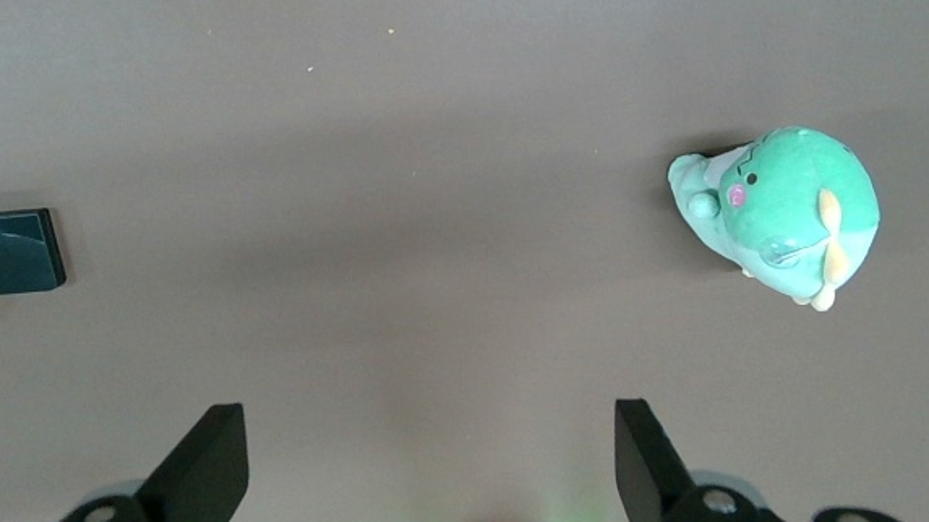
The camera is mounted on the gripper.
Query: Is the toy narrow enough to fit between gripper fingers that open to 20 centimeters? Write 1 for yes and 0 for no.
Result: 1
Query: Keeping the camera still, which direction would the toy have to move to be centred left-to-right in the image? Answer left or right.
Result: left
